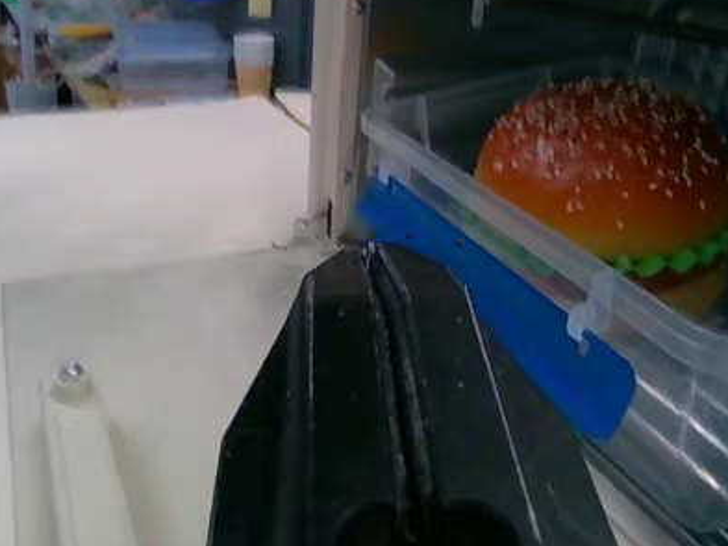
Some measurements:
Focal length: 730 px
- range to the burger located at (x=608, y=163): 256 mm
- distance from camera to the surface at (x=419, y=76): 340 mm
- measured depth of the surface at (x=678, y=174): 253 mm
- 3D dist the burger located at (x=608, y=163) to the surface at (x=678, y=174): 24 mm
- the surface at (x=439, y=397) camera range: 66 mm
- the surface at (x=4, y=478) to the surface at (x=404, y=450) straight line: 236 mm
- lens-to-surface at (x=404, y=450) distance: 64 mm
